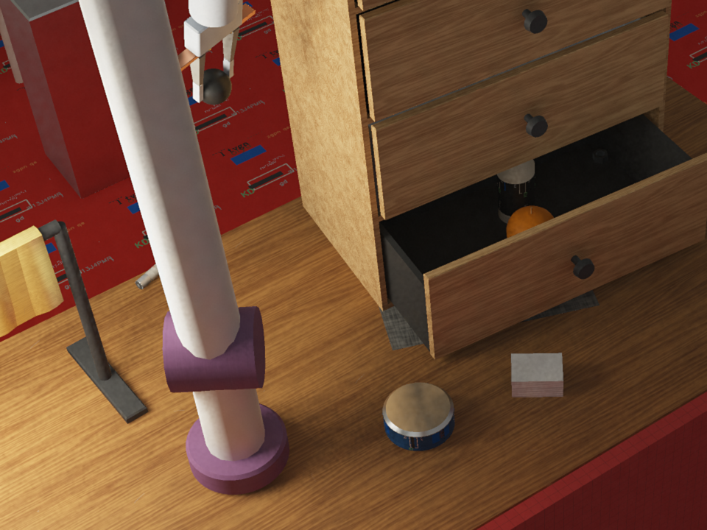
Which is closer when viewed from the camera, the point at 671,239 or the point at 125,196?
the point at 671,239

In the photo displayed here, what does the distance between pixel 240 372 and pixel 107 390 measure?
1.035 feet

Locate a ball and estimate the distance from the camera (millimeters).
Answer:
(216, 86), 1738 millimeters

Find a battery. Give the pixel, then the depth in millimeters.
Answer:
(147, 277), 2013 millimeters

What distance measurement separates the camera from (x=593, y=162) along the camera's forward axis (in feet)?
6.89

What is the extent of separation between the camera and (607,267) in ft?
6.26

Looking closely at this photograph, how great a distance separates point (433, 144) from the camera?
70.28 inches

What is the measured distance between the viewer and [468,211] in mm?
2050

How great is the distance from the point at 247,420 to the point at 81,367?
12.30 inches

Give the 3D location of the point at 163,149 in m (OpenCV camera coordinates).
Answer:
(-0.176, -0.107, 1.380)

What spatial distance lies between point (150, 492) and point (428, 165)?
0.51m

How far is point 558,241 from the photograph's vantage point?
183.2cm

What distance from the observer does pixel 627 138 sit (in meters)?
2.03

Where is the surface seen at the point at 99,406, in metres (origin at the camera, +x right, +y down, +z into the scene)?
(-0.319, 0.178, 1.871)

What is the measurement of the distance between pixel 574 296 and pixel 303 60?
457 mm

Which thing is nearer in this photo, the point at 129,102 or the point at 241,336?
the point at 129,102

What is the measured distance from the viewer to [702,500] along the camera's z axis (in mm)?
1703

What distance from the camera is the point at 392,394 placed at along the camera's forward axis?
179.4 cm

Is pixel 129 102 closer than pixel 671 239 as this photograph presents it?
Yes
